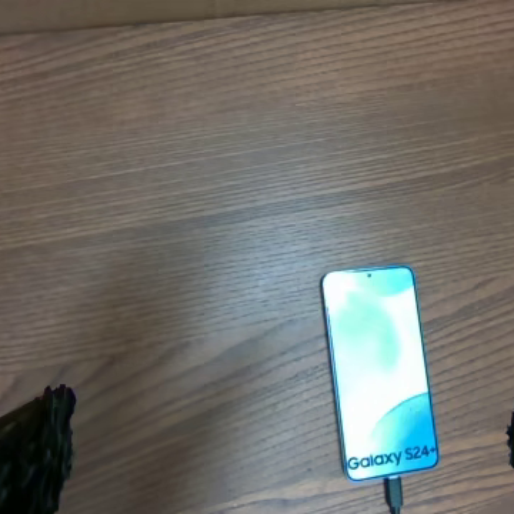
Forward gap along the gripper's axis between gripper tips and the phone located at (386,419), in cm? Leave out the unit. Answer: 19.2
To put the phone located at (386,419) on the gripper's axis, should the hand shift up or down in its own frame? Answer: down
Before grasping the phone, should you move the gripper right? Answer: yes
